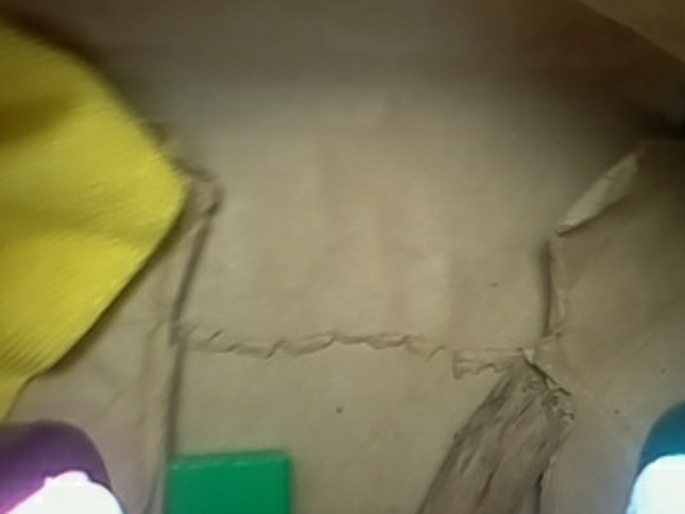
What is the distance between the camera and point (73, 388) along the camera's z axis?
17.8 centimetres

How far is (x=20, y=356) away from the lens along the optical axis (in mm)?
170

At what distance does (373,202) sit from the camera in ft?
0.639

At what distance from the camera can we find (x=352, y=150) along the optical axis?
0.639 ft

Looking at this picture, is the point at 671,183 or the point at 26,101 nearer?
the point at 26,101

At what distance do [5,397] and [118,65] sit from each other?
0.089 meters

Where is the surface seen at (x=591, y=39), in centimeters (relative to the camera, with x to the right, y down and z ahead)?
(6.8, -5.9, 18.8)

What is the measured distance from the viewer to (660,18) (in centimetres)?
14.4

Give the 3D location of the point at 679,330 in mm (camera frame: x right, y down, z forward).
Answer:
(95, 21, 196)

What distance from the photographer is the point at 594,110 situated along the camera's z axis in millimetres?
199

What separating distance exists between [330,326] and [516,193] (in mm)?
64

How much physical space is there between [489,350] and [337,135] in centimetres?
7.2

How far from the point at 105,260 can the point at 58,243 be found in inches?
0.46

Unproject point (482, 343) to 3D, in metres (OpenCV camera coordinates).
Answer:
(0.038, 0.024, 0.194)

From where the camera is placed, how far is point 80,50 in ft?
0.578

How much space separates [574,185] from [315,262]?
7.7 cm

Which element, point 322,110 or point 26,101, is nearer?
point 26,101

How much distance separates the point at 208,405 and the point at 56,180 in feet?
0.222

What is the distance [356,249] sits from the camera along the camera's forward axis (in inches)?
7.61

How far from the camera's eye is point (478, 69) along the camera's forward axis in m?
0.195
